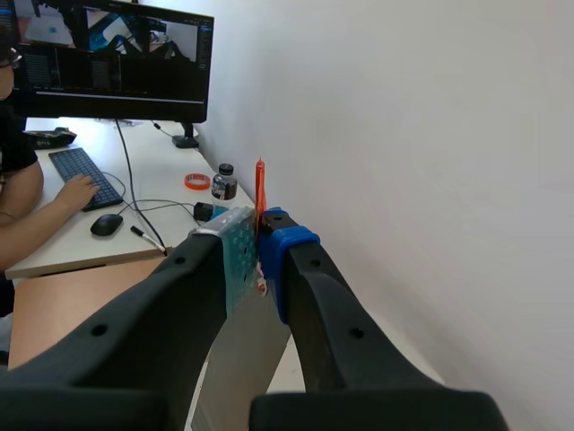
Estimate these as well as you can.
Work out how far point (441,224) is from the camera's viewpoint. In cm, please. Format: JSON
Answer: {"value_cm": 65.0}
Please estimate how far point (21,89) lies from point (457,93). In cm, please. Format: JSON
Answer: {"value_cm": 121.1}
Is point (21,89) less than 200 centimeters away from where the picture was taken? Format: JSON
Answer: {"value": true}
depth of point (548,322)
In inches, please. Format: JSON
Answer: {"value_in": 20.3}
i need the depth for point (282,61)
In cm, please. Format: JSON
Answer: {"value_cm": 102.2}
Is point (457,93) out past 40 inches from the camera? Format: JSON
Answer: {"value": false}
